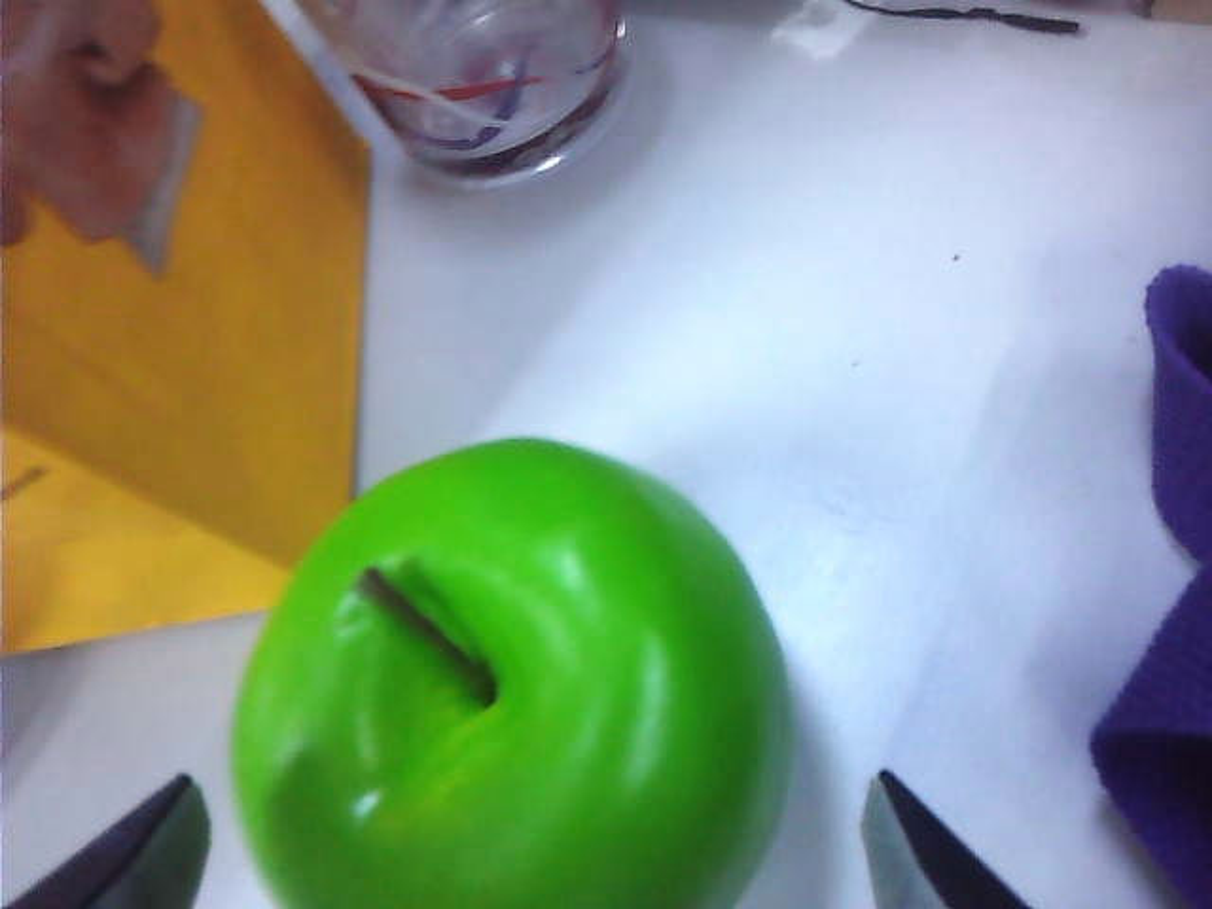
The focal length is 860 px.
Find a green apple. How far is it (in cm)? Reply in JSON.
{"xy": [514, 684], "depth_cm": 10.8}
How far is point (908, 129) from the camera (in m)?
0.212
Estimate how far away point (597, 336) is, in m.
0.214
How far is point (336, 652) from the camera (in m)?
0.117
